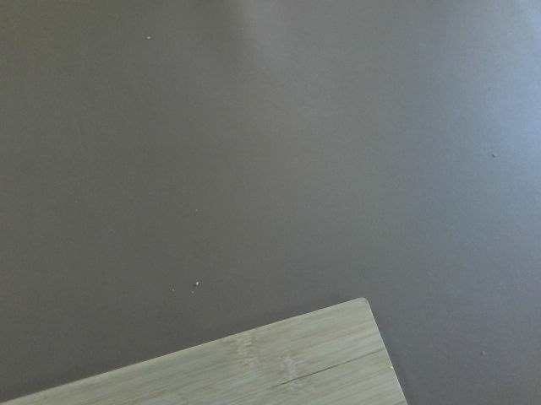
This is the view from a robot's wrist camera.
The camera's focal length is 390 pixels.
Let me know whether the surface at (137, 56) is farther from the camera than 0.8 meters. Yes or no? no
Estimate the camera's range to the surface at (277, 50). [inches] Roughly 13.8 inches from the viewpoint.
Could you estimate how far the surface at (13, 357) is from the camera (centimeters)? 22.0 centimeters, roughly.
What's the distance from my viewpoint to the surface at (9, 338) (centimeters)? 22.3 centimeters or so.
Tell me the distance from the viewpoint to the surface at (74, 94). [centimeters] The depth is 29.4 centimeters.
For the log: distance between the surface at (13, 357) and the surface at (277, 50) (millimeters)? My estimate is 300 millimeters.
